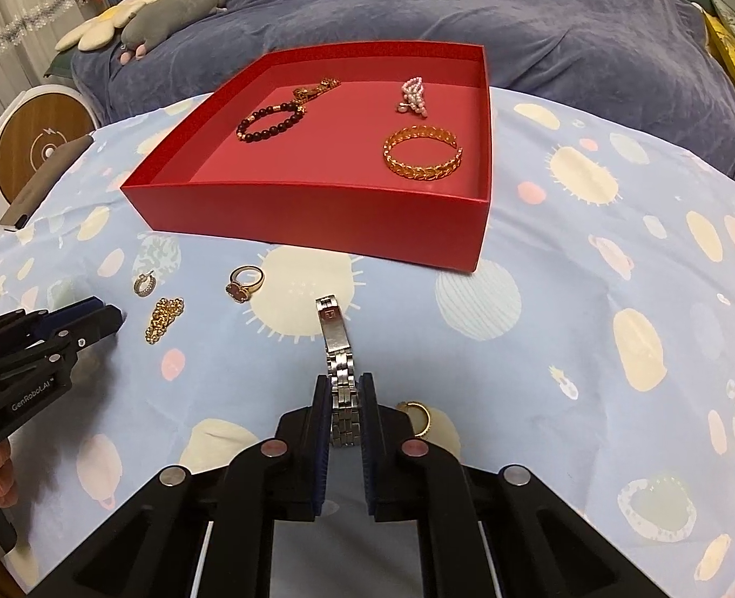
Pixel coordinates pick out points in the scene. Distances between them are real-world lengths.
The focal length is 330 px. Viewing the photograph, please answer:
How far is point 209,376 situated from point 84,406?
0.105m

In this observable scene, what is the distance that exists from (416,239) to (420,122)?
15.1 cm

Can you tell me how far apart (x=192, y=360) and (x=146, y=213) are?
0.408 feet

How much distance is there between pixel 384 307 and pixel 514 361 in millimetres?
70

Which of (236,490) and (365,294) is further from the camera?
(365,294)

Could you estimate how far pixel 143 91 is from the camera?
73.6 cm

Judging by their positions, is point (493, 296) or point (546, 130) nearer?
point (493, 296)

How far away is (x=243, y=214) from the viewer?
0.176 meters

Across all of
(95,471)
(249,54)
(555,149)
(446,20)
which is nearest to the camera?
(95,471)

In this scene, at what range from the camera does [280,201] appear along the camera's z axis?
6.23 inches

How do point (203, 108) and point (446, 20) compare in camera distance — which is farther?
point (446, 20)

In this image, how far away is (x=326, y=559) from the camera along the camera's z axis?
10.8cm

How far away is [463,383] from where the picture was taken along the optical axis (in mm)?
145

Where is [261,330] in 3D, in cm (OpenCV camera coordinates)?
(-5.6, 1.7, 16.8)

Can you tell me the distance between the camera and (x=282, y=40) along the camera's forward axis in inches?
23.93

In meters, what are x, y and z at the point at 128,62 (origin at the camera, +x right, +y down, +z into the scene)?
(-0.826, -0.844, 0.717)

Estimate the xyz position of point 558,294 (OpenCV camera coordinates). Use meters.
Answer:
(0.104, -0.002, 0.160)

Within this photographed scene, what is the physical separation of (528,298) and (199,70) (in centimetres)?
99.1

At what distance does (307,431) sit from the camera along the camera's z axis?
87 mm

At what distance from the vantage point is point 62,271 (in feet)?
0.713

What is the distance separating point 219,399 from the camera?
15.0 centimetres

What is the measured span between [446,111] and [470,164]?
3.26 inches

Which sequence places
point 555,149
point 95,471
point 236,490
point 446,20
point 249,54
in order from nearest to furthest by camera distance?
point 236,490 → point 95,471 → point 555,149 → point 446,20 → point 249,54
